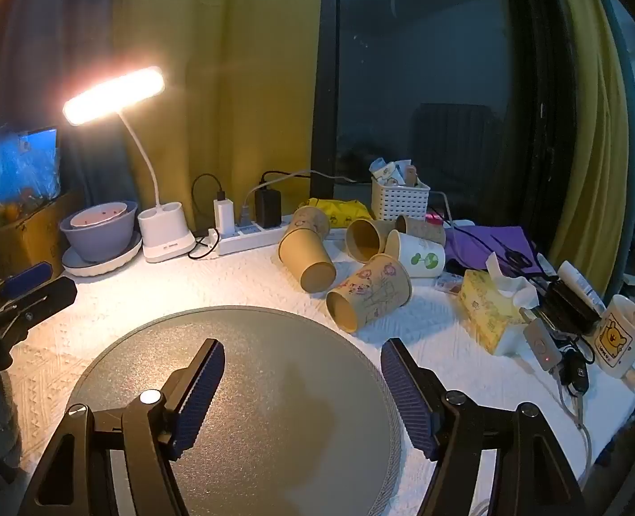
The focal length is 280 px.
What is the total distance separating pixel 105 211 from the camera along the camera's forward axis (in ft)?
1.438

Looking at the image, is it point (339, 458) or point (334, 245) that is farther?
point (334, 245)

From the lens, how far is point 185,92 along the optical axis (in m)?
0.379

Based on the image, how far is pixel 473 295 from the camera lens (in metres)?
0.316

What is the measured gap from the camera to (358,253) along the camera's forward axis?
47.9 cm

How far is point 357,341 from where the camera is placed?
0.294m

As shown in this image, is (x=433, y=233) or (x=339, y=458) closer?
(x=339, y=458)

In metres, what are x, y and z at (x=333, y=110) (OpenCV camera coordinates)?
(0.038, -0.320, 0.538)

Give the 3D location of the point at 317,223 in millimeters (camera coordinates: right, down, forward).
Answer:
(0, -60, 471)

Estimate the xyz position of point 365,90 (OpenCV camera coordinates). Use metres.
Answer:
(0.119, -0.401, 0.564)

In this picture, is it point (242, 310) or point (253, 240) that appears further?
point (253, 240)

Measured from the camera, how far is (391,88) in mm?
590

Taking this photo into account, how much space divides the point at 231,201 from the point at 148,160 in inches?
6.77

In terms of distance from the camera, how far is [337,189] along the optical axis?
1.971 ft

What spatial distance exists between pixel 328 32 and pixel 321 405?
654 millimetres

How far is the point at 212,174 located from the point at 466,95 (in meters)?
0.827

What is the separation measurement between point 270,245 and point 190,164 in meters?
0.223

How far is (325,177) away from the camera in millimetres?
571

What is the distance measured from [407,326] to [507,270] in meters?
0.234

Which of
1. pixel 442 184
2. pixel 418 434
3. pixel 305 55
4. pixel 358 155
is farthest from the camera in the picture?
pixel 442 184

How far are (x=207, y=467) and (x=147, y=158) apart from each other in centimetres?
45.6

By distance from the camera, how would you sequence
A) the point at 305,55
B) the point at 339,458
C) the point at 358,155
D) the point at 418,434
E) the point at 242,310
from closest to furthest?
the point at 418,434 → the point at 339,458 → the point at 242,310 → the point at 305,55 → the point at 358,155

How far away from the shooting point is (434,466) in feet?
0.522
